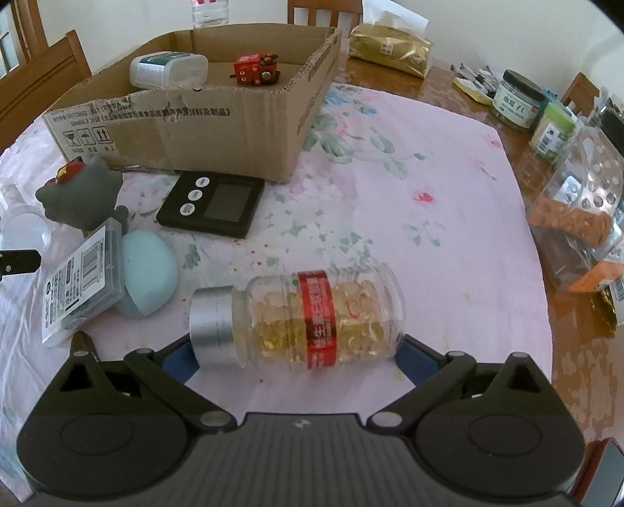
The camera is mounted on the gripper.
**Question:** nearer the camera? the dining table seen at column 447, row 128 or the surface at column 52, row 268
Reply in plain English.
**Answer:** Depth-wise, of the dining table seen at column 447, row 128 and the surface at column 52, row 268, the nearer is the surface at column 52, row 268.

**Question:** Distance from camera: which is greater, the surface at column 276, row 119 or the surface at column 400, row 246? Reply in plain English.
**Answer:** Between the surface at column 276, row 119 and the surface at column 400, row 246, the more distant from the lens is the surface at column 400, row 246.

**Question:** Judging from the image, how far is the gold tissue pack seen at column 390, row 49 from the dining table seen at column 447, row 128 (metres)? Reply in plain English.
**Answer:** Taking depth into account, the gold tissue pack seen at column 390, row 49 and the dining table seen at column 447, row 128 are 0.192 m apart.

